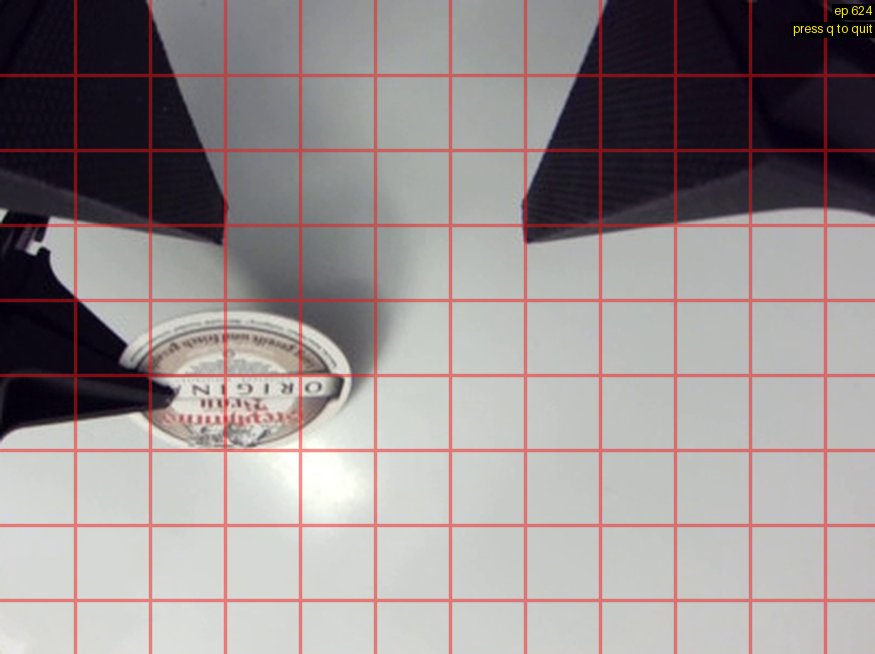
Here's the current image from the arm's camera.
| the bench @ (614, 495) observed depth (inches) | 8.4 |
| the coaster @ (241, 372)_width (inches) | 3.1 |
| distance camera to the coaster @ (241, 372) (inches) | 7.6 |
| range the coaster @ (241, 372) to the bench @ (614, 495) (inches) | 7.1 |
